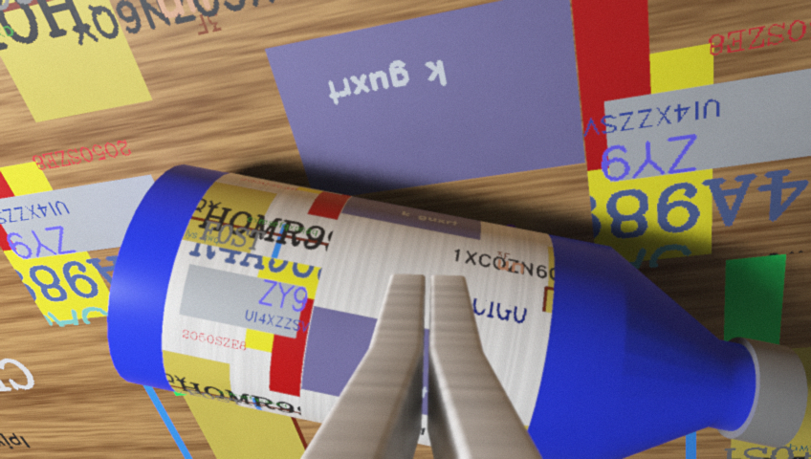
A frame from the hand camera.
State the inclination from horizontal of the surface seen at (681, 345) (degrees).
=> Roughly 64 deg.
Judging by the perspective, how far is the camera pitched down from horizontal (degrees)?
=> Roughly 58 deg.
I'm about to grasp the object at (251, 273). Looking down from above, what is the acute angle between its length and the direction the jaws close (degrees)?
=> Roughly 8 deg.
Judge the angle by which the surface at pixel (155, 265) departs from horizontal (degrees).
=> Roughly 40 deg.
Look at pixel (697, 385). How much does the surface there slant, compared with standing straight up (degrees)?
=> Roughly 45 deg.
